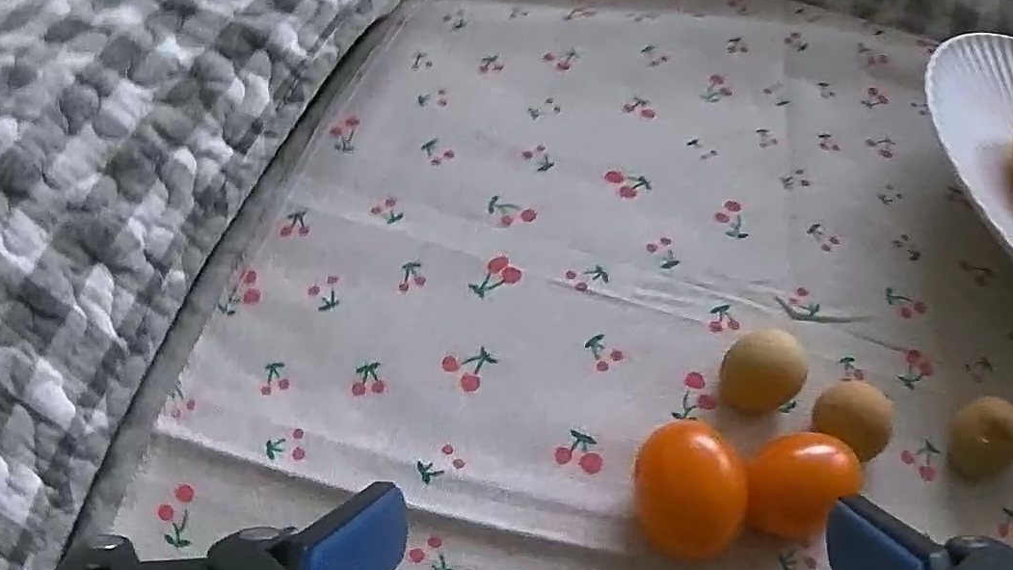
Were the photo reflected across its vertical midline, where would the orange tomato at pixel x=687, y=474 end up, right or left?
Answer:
Left.
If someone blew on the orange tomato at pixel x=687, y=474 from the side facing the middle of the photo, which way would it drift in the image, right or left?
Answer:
Right.
